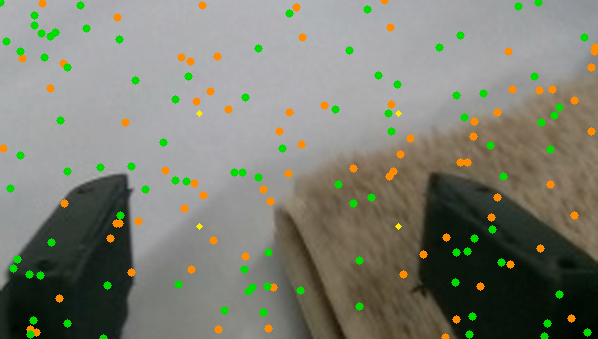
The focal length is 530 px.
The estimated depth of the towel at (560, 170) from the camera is 5.7 in.
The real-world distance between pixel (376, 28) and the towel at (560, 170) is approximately 2.9 in.
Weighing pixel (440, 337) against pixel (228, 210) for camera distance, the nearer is pixel (440, 337).
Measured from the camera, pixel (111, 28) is 6.3 in away.
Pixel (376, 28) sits 7.4 in from the camera.
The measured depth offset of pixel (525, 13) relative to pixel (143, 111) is 2.3 in.
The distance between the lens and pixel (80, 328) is 2.7 in.
